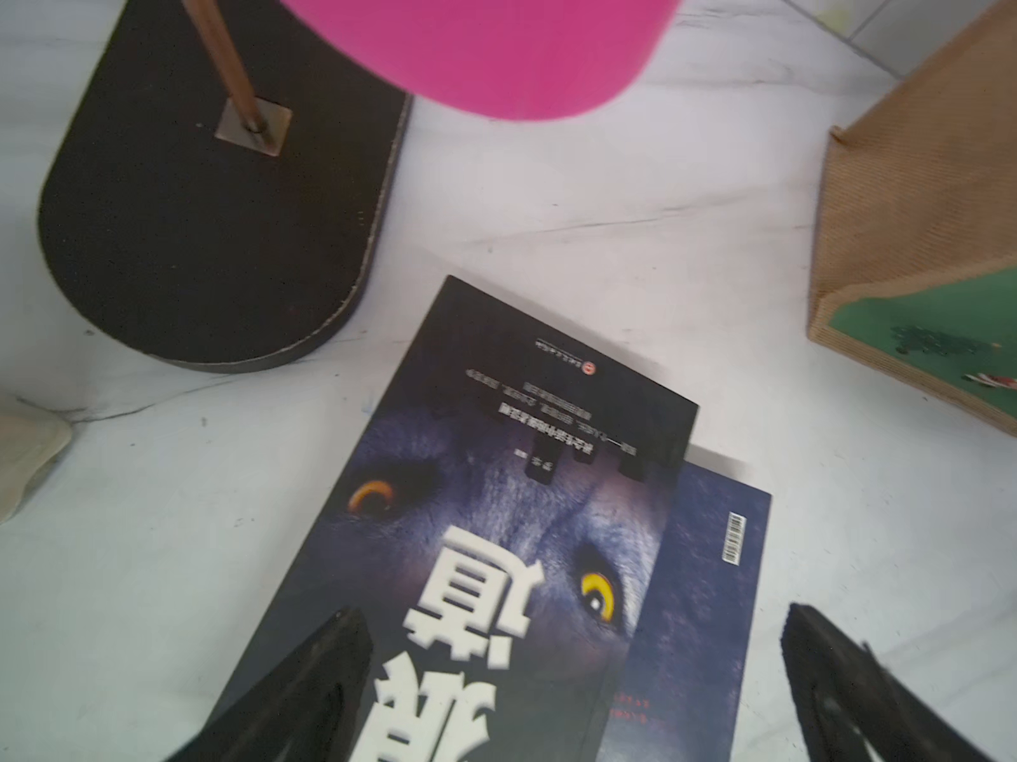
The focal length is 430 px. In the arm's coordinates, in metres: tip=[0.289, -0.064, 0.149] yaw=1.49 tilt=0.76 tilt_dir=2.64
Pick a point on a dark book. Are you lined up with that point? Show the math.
Dark book: pixel (487, 533)
Spot straight below the gripper: (483, 554)
Offset right in the picture ≈ 0.001 m
Offset up in the picture ≈ 0.008 m
Picture right, in the arm's axes = (cos(yaw), sin(yaw)) = (cos(1.49), sin(1.49)) = (0.081, 0.997)
Picture up, in the arm's axes = (-sin(yaw), cos(yaw)) = (-0.997, 0.081)
Move = offset right × picture right + offset up × picture up = 0.001 × (0.081, 0.997) + 0.008 × (-0.997, 0.081) = (-0.008, 0.002) m
New position = tip + move = (0.289, -0.064) + (-0.008, 0.002) = (0.281, -0.062) m
Distance to move = √((-0.008)² + 0.002²) = 0.008 m
Lined up (within 0.02 m)? 0.008 < 0.02, so yes
